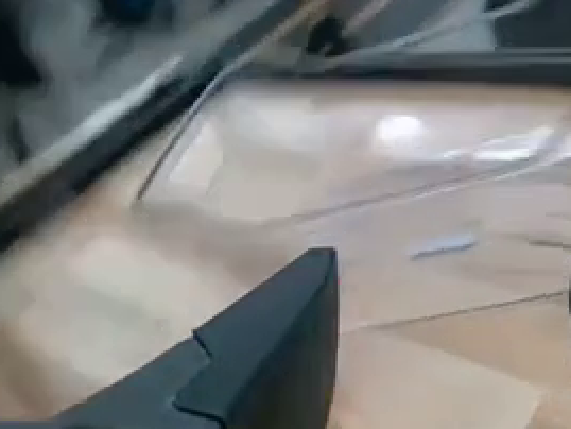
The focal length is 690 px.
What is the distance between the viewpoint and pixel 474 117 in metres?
0.479

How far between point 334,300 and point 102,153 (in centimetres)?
65.8

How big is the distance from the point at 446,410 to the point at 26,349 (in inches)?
12.80

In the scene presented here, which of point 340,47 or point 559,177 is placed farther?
point 340,47

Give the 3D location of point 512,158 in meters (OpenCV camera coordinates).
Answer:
(0.144, -0.035, 0.418)

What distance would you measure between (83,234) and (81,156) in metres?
0.144

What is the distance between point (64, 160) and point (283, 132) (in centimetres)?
26.6

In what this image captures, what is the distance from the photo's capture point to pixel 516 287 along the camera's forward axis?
1.091 ft

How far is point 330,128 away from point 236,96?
18.9 centimetres

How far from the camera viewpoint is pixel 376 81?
0.602 metres

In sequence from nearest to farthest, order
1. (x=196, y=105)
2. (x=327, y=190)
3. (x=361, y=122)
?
(x=327, y=190)
(x=361, y=122)
(x=196, y=105)

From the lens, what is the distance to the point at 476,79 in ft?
1.690

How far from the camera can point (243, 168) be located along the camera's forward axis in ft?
1.928

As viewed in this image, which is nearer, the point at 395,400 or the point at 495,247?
the point at 395,400

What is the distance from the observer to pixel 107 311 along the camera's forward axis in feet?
1.654

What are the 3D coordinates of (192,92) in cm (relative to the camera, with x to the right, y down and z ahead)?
(-9.7, -13.3, 76.2)

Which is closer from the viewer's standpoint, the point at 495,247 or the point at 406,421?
the point at 406,421

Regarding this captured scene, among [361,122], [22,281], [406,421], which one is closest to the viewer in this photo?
[406,421]

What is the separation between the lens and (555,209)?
0.362 m

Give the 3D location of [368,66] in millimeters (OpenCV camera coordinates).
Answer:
(75, -132, 604)

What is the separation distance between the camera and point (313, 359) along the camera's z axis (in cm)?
8.8

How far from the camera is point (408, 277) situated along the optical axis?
0.380m
